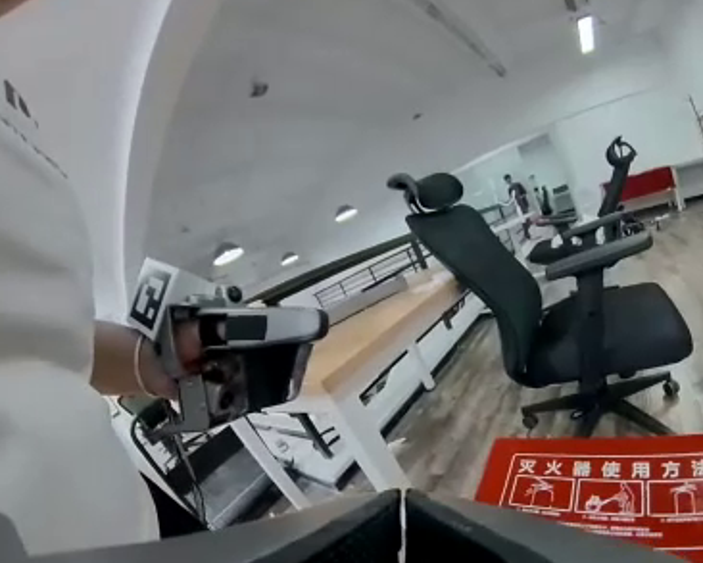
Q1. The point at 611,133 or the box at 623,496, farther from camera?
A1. The point at 611,133 is farther.

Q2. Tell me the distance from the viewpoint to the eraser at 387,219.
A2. The camera can't see the eraser from here.

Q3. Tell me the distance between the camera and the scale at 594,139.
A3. There isn't a scale in this view.

